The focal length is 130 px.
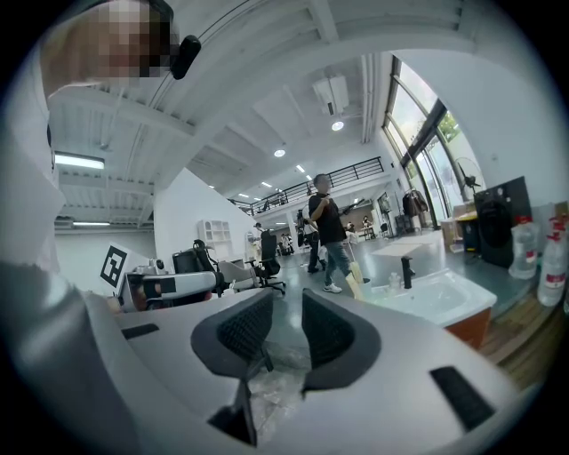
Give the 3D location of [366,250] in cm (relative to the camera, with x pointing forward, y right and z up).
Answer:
(369.5, 245.7, -77.6)

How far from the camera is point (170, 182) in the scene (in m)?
1.98

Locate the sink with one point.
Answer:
(430, 298)

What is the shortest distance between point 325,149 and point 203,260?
6932 millimetres

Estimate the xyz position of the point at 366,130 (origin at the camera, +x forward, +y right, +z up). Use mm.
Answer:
(4414, 3366, 3948)

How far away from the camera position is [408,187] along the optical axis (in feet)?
12.09

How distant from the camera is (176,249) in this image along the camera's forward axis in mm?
2432

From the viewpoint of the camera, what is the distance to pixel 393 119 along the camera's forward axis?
120.52 inches

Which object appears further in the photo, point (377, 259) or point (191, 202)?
point (191, 202)

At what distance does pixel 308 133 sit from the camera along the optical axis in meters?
5.81

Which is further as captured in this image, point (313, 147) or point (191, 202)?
point (313, 147)

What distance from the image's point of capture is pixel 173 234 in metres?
2.45

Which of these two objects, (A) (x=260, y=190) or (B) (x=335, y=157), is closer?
(B) (x=335, y=157)

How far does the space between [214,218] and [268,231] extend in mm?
2469

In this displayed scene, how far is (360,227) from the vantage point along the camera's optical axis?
7.18 m

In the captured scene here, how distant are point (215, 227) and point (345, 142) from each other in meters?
6.83

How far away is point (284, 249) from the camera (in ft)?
24.71

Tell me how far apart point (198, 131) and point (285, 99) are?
14.829 feet
